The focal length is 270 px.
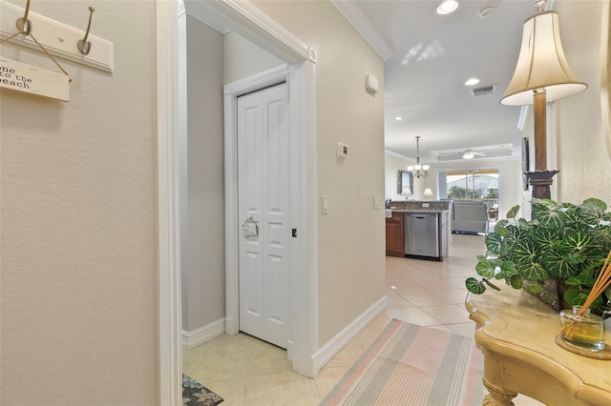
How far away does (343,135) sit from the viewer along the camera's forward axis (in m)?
2.14

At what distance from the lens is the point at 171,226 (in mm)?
1012

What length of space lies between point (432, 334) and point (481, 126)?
5.39m

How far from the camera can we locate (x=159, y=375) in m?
0.98

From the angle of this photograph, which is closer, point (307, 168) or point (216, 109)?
point (307, 168)

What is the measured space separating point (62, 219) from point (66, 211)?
3 cm

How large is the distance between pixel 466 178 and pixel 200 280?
11124 millimetres

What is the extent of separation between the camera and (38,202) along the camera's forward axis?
0.75 metres

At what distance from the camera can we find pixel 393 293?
10.9ft

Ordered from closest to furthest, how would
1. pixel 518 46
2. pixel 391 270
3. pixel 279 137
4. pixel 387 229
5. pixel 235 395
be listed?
pixel 235 395 → pixel 279 137 → pixel 518 46 → pixel 391 270 → pixel 387 229

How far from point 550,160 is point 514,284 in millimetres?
2116

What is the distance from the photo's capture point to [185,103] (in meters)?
2.11

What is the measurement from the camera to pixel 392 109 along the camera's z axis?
480 cm

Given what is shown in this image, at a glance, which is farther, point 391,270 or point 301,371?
point 391,270

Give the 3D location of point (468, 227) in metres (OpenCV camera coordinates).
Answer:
(4.98, 0.74, 8.38)

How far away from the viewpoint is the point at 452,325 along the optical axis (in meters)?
2.46

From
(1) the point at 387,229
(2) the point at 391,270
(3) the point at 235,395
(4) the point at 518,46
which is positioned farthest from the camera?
(1) the point at 387,229

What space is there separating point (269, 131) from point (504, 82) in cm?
345

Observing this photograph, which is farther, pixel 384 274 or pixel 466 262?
pixel 466 262

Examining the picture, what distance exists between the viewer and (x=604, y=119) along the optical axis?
3.30 feet

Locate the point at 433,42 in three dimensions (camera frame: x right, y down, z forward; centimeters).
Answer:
(126, -158, 268)

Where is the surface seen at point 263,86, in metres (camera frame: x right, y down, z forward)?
(-0.34, -0.92, 2.16)

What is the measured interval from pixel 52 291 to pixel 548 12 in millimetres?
1895
